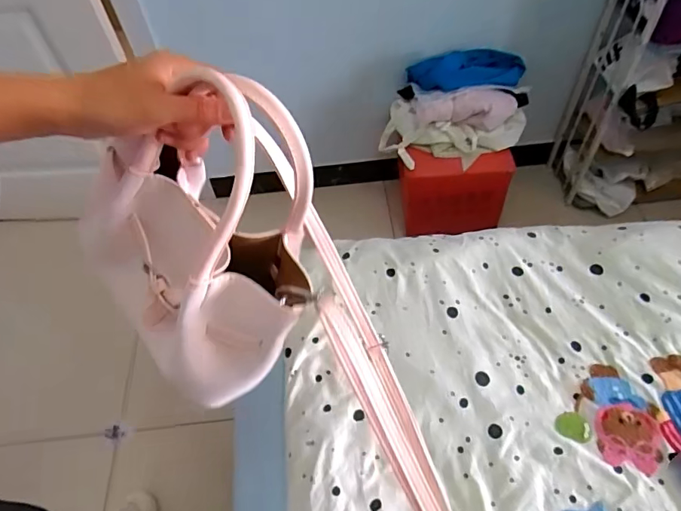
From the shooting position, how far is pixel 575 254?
34.24 inches

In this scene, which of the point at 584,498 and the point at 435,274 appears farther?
the point at 435,274

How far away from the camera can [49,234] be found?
1.684m

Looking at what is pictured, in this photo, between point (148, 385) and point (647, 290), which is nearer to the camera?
point (647, 290)

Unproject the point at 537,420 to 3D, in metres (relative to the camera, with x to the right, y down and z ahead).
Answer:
(0.294, 0.246, 0.731)

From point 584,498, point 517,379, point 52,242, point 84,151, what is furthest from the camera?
point 52,242

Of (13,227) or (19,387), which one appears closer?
(19,387)

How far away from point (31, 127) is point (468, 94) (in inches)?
43.24

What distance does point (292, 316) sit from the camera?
0.353 meters

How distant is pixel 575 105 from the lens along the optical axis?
1465 millimetres

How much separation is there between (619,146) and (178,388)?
139.2cm

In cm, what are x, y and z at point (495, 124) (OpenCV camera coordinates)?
(39.9, -33.7, 126.4)

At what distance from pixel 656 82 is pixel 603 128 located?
0.518 feet

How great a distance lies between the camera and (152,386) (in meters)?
1.374

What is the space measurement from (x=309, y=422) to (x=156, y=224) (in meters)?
0.447

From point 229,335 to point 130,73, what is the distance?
0.641 ft

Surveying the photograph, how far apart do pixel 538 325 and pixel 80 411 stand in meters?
1.192

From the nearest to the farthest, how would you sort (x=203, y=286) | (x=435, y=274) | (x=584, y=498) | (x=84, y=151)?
(x=203, y=286)
(x=584, y=498)
(x=435, y=274)
(x=84, y=151)

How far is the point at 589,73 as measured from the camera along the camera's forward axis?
137.1 cm

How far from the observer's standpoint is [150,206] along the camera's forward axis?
15.55 inches

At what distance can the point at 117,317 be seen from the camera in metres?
1.484

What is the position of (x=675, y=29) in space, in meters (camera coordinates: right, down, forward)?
(0.731, -0.492, 1.070)

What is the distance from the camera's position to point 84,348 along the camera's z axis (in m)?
1.437
